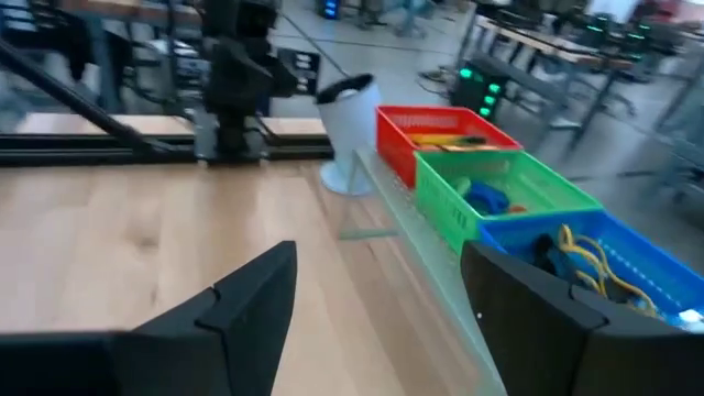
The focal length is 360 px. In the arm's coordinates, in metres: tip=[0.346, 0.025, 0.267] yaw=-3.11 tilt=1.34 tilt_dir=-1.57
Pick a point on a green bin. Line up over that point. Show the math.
Green bin: at (441, 204)
Where the gripper would land: below the image
Error right in the image ≈ 0.091 m
Error up in the image ≈ 0.193 m
Image right, in the arm's axes = (cos(yaw), sin(yaw)) = (cos(-3.11), sin(-3.11)) = (-1.000, -0.032)
Image up, in the arm's axes = (-sin(yaw), cos(yaw)) = (0.032, -1.000)
Move = error right * image right + error up * image up = 0.091 * (-1.000, -0.032) + 0.193 * (0.032, -1.000) = (-0.085, -0.196) m
New position = tip + move = (0.346, 0.025) + (-0.085, -0.196) = (0.261, -0.171) m
Length of the move = sqrt((-0.085)^2 + (-0.196)^2) = 0.214 m
Lined up before moving (within 0.02 m)? 0.214 >= 0.02, so no
